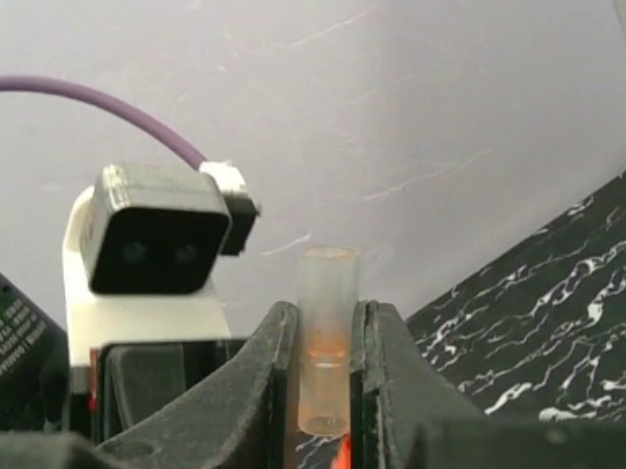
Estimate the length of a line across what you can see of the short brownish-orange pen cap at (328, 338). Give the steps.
True size ≈ 3.9 cm
Edges: (327, 437), (329, 248)
Size in pixels = √((329 - 327)² + (437 - 248)²) = 189 px
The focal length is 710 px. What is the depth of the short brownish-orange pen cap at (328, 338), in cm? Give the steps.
Distance = focal length · true size / size in pixels = 710 · 3.9 / 189 = 14.7 cm
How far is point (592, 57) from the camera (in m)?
0.845
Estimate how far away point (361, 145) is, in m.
0.781
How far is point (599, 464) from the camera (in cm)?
3.2
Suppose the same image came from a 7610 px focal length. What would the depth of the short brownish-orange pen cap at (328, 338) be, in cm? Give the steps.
Distance = focal length · true size / size in pixels = 7610 · 3.9 / 189 = 157.0 cm
